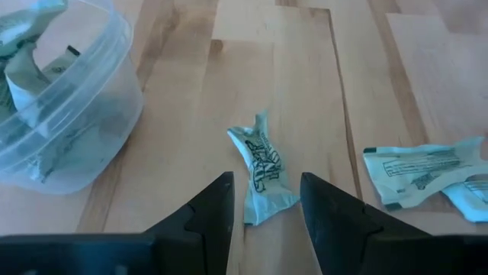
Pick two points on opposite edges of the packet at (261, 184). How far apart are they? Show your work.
True span ≈ 4.5 cm
Endpoints: (240, 127), (273, 215)
Span in the image = √((273 - 240)² + (215 - 127)²) = 94 px
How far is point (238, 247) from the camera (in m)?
0.107
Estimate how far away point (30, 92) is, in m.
0.080
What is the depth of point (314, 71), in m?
0.159
